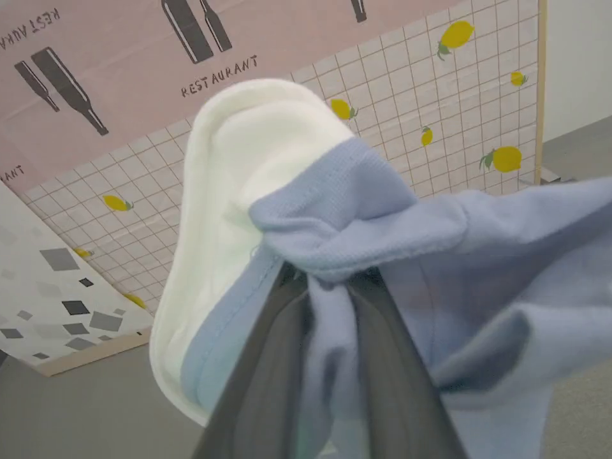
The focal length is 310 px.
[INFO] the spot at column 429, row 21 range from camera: 24in
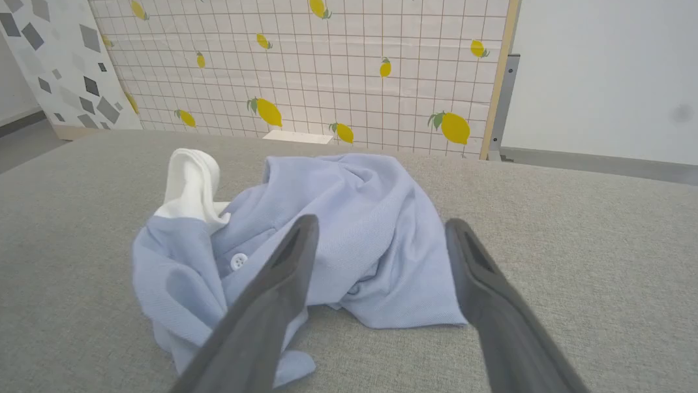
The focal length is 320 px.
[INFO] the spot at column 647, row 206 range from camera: 13in
